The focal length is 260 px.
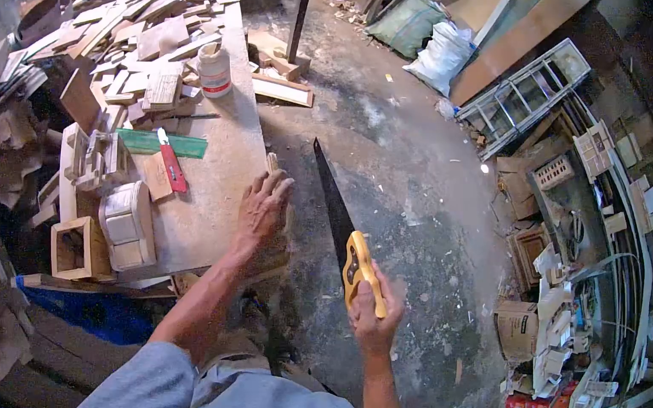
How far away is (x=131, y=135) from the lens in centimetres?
46.1

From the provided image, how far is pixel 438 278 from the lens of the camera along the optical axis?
1.545m

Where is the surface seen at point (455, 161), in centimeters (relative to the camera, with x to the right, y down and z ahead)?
(109.0, -36.5, 199.0)

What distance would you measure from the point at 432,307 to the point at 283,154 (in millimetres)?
1340

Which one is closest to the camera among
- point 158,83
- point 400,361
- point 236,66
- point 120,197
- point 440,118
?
point 120,197

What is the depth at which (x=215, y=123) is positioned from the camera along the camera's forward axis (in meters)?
0.545

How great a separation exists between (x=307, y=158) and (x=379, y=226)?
0.601 m

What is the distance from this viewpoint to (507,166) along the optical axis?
6.369 feet

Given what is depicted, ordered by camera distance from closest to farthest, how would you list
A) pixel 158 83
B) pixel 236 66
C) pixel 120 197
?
pixel 120 197
pixel 158 83
pixel 236 66

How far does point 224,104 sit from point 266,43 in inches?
59.45

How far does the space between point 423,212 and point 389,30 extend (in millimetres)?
1656

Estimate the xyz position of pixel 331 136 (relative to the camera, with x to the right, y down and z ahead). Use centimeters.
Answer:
(3.9, -46.0, 173.2)

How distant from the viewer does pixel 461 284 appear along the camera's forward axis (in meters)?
1.574

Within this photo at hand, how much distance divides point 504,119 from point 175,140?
2.295 m

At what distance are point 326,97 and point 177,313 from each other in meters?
1.796

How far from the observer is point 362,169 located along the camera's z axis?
168.6 centimetres

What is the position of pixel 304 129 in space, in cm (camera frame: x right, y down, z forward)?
(-13.4, -48.0, 164.6)

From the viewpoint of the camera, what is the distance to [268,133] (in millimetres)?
1582

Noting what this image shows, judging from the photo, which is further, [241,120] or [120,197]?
[241,120]

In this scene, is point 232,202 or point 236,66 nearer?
point 232,202

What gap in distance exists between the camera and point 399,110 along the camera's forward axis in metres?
1.955

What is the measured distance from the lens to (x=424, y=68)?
1910 millimetres
